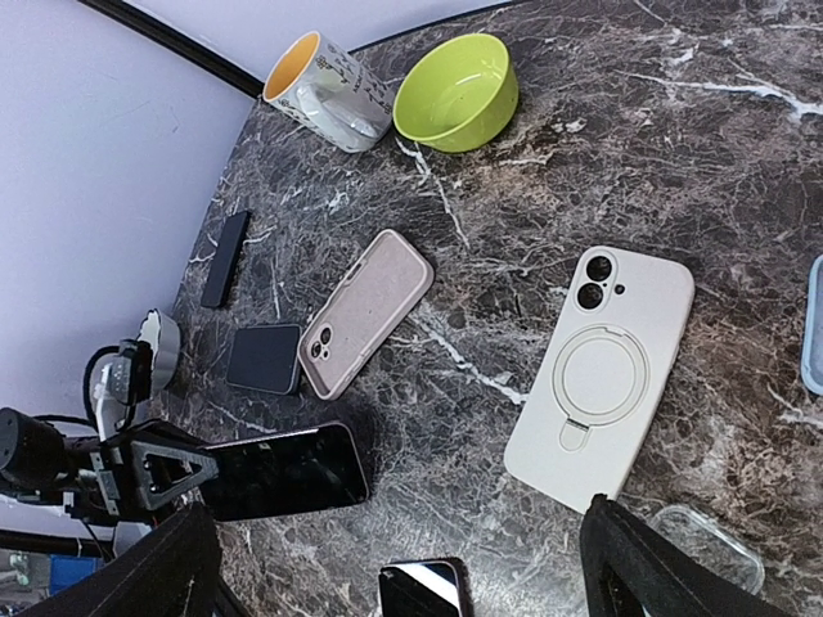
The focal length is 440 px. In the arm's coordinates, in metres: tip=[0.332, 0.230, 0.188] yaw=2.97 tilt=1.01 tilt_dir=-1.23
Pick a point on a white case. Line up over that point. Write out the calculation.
White case: at (579, 436)
Going straight down, the gripper lands at: (589, 491)
Offset right in the image ≈ -0.003 m
Offset up in the image ≈ 0.032 m
Image right, in the arm's axes = (cos(yaw), sin(yaw)) = (cos(2.97), sin(2.97)) = (-0.985, 0.171)
Image up, in the arm's axes = (-sin(yaw), cos(yaw)) = (-0.171, -0.985)
Move = offset right × image right + offset up × image up = -0.003 × (-0.985, 0.171) + 0.032 × (-0.171, -0.985) = (-0.003, -0.032) m
New position = tip + move = (0.332, 0.230) + (-0.003, -0.032) = (0.329, 0.198) m
Distance to move = √((-0.003)² + (-0.032)²) = 0.032 m
Already lined up (within 0.02 m)? 0.032 ≥ 0.02, so no
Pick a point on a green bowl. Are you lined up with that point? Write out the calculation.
Green bowl: at (455, 102)
Going straight down, the gripper lands at: (589, 491)
Offset right in the image ≈ -0.059 m
Offset up in the image ≈ 0.322 m
Image right, in the arm's axes = (cos(yaw), sin(yaw)) = (cos(2.97), sin(2.97)) = (-0.985, 0.171)
Image up, in the arm's axes = (-sin(yaw), cos(yaw)) = (-0.171, -0.985)
Move = offset right × image right + offset up × image up = -0.059 × (-0.985, 0.171) + 0.322 × (-0.171, -0.985) = (0.003, -0.327) m
New position = tip + move = (0.332, 0.230) + (0.003, -0.327) = (0.335, -0.097) m
Distance to move = √(0.003² + (-0.327)²) = 0.327 m
Lined up (within 0.02 m)? 0.327 ≥ 0.02, so no
